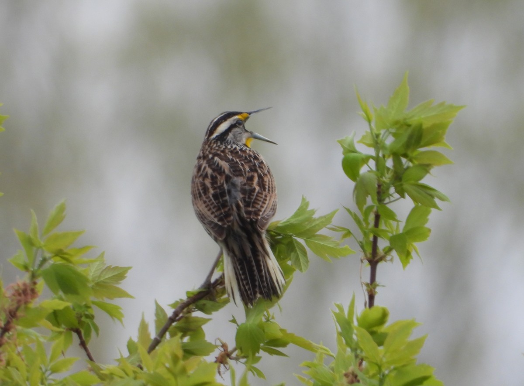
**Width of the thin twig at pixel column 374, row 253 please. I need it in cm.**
0.7 centimetres

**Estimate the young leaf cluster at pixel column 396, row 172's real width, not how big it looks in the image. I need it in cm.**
11.8 centimetres

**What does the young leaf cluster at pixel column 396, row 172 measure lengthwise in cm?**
19.8 centimetres

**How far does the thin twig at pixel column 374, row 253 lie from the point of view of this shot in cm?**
100.2 centimetres

